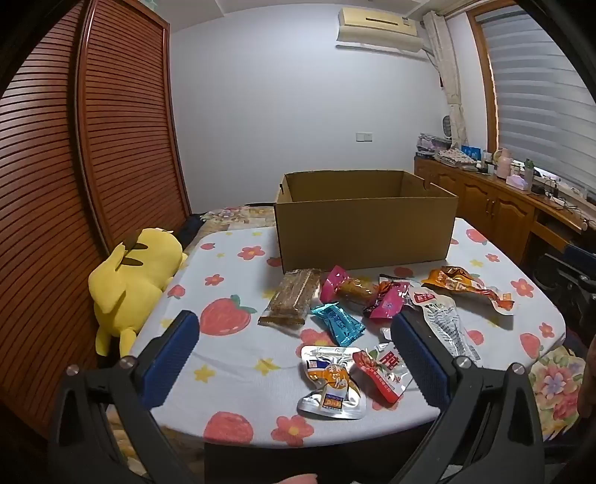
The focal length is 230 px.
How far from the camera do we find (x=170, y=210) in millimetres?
1071

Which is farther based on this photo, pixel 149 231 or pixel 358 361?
pixel 149 231

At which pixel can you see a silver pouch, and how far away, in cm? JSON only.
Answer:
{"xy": [332, 384], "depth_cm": 18.2}

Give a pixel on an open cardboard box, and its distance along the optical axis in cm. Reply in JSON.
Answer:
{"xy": [365, 227], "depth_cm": 33.1}

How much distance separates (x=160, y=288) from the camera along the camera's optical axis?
24.21 inches

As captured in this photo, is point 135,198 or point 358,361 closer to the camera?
point 358,361

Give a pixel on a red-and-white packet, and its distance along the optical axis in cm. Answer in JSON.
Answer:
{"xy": [384, 369], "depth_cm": 19.5}

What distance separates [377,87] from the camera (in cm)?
176.3

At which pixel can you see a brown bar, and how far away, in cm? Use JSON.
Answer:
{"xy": [291, 298], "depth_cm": 27.9}

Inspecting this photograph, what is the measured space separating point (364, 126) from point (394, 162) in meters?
0.504

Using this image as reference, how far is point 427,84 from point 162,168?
102.85 inches

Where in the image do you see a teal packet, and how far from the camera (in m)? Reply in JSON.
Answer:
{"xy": [337, 323], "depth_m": 0.255}

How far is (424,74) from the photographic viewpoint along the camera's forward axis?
164.2 cm

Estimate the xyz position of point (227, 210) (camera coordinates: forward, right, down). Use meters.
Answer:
(1.463, -0.453, -0.240)

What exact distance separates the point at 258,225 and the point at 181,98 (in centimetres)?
167.9

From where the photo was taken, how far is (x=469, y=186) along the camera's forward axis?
1331 mm

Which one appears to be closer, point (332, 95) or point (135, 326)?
point (135, 326)

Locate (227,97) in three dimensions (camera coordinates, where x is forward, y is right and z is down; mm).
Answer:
(1765, -651, -1420)

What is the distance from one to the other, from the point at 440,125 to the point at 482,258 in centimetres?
243.3

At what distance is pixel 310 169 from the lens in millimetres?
2164

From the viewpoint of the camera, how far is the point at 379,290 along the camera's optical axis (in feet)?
0.947

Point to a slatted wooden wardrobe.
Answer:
(75,149)

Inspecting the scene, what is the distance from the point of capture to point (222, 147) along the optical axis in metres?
2.002
